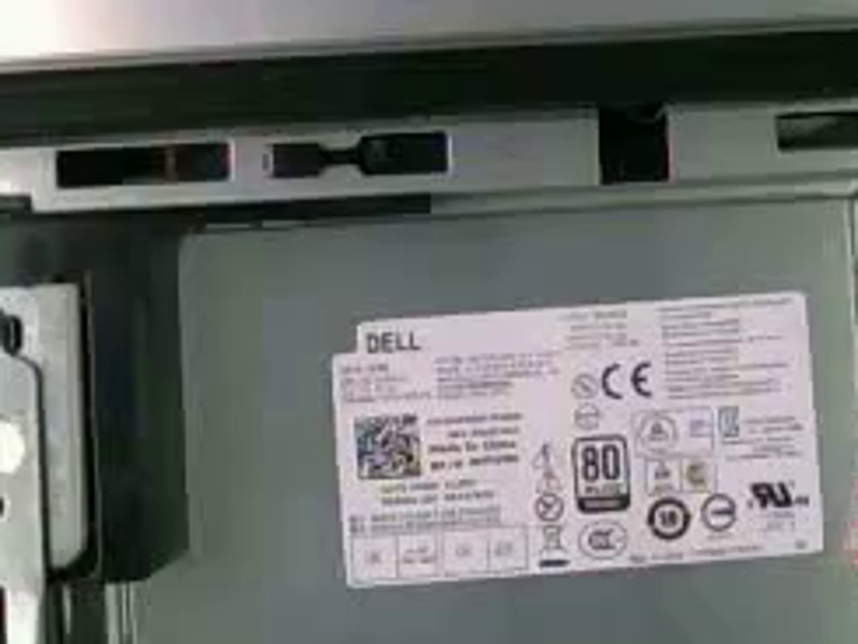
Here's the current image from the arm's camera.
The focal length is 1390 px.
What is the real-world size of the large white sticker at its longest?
Around 3.1 inches.
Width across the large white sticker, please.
Around 1.7 inches.
